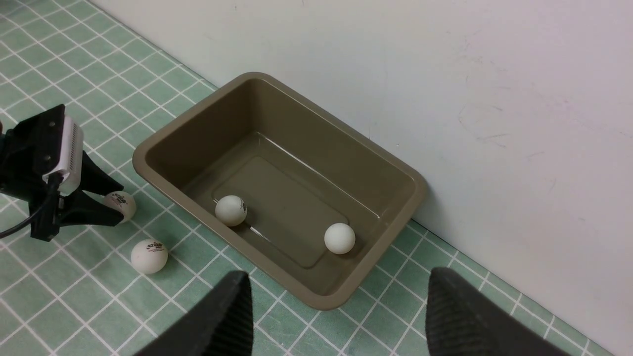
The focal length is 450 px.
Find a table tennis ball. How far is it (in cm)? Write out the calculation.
Location: (339, 233)
Opposite edges: (324, 238), (354, 238)
Apparent size = 354 - 324 = 30 px
True size ≈ 3.8 cm
Depth = focal length · true size / apparent size = 450 · 3.8 / 30 = 57.0 cm
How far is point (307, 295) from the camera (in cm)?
45.8
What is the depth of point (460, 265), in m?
0.609
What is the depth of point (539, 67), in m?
0.397
